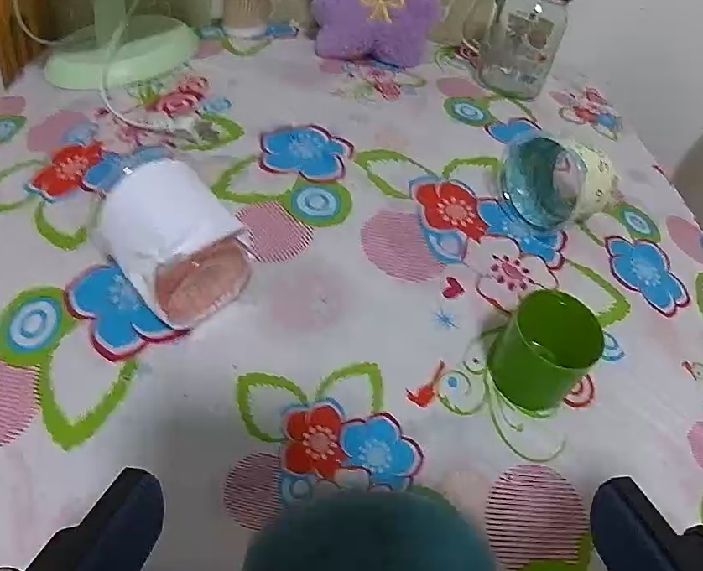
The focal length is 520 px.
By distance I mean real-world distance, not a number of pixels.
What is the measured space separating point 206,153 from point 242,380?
20.3 centimetres

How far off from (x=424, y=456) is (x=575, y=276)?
0.610ft

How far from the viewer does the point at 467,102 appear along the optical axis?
1.634 feet

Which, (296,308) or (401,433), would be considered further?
(296,308)

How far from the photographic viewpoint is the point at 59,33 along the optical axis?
1.745 ft

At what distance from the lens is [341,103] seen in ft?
1.497

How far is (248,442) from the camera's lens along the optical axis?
236 millimetres

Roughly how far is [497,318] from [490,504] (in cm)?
12.0

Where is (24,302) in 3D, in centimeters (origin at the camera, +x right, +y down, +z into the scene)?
(-19.9, 0.6, 27.0)

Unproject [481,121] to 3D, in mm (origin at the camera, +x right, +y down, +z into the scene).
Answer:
(125, -161, 475)

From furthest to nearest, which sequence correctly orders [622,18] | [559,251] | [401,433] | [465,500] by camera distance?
[622,18]
[559,251]
[401,433]
[465,500]

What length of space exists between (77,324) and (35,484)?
0.097 meters

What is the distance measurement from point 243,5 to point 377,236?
36.2cm

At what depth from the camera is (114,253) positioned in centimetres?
25.6

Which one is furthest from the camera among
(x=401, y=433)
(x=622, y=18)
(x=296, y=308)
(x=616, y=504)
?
(x=622, y=18)

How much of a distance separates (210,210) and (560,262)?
0.244m

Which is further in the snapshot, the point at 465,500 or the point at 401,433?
the point at 401,433

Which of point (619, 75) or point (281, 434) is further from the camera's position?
point (619, 75)

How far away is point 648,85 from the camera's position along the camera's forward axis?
669 mm

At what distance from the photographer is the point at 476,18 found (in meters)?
0.592

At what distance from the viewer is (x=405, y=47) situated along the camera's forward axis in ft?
1.687

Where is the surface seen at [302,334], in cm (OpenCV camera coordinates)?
(-2.7, 2.7, 28.2)

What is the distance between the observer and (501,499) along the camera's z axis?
0.757ft
